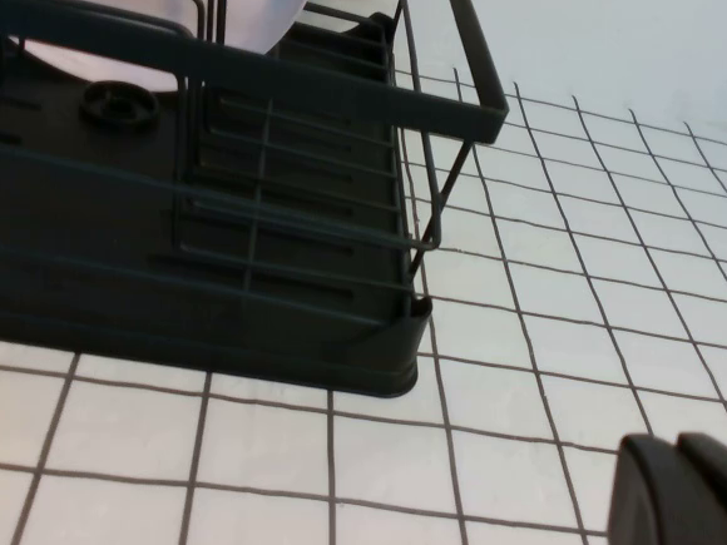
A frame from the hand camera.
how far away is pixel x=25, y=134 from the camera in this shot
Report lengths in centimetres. 37.3 cm.
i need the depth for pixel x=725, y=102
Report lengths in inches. 23.8 in.
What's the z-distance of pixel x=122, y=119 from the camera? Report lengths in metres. 0.393 m.
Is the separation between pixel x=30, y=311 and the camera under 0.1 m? No.
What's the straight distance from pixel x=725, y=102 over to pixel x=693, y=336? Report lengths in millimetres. 262 mm.
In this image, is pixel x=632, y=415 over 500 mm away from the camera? No.
